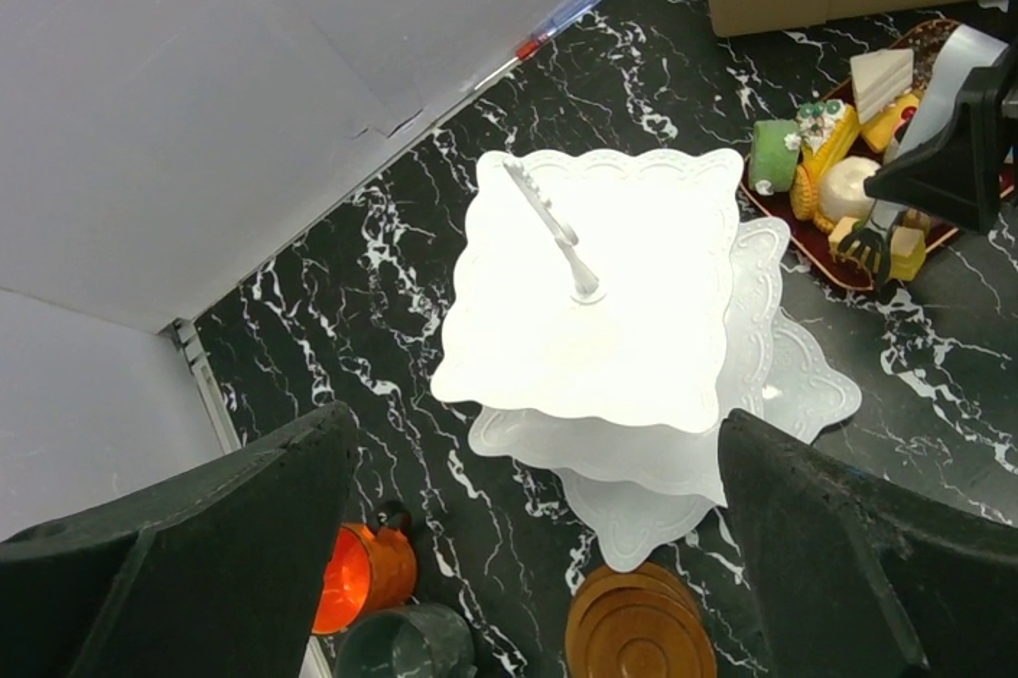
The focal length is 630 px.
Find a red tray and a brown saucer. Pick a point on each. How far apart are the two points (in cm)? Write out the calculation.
Red tray: at (927, 35), depth ≈ 54.4 cm
Brown saucer: at (643, 638), depth ≈ 47.9 cm
Offset in the image plane ≈ 56.3 cm
Depth offset = 54.4 − 47.9 = 6.5 cm
Distance = √(offset in the image plane² + depth offset²) = √(56.3² + 6.5²) = 56.7 cm
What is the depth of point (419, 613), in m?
0.497
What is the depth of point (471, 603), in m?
0.559
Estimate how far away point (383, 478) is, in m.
0.619
